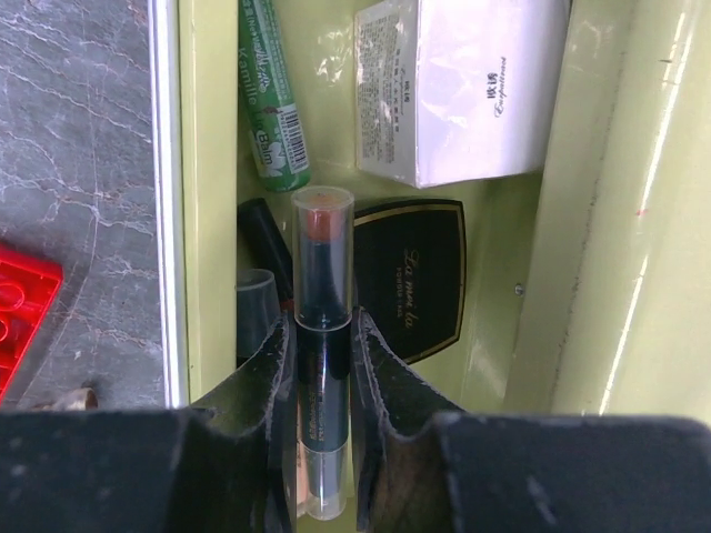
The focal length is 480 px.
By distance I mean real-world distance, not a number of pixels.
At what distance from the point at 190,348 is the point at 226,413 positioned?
0.061 meters

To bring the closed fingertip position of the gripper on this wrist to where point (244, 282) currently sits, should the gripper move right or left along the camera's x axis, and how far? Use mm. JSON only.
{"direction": "left", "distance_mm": 30}

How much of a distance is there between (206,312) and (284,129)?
6.9 centimetres

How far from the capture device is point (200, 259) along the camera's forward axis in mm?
119

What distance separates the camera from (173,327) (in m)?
0.126

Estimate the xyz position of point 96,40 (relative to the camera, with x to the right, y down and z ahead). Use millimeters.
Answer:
(-113, -98, 202)

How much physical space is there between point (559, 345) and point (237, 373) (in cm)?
9.7

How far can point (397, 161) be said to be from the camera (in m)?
0.160

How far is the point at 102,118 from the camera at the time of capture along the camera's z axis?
0.211m

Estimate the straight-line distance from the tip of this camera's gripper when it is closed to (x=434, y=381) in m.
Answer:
0.105

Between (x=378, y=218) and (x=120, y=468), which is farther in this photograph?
(x=378, y=218)

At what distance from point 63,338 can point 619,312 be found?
0.773ft

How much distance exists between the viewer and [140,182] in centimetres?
22.6

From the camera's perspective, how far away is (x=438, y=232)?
0.637 feet

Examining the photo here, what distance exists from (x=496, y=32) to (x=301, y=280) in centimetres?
9.7

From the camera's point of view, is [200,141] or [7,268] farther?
[7,268]

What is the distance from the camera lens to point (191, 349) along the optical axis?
12.8 cm

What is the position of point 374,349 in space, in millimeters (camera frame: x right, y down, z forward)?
(4, 19, 108)

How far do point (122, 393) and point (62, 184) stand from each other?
112 millimetres

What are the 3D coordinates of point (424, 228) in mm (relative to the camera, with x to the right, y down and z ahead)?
(27, -15, 191)

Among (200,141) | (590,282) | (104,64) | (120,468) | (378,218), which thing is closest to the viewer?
(120,468)

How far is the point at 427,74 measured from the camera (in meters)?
0.143

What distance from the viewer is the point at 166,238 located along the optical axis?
4.70 inches

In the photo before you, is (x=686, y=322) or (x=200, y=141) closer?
(x=200, y=141)

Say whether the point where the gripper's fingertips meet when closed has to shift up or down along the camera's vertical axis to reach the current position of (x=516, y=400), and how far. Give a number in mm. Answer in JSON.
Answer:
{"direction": "down", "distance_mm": 27}

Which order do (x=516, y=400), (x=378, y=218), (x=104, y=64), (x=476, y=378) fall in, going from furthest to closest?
(x=476, y=378), (x=104, y=64), (x=378, y=218), (x=516, y=400)

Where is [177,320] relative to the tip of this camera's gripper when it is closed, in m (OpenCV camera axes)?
(-0.038, -0.003, -0.024)
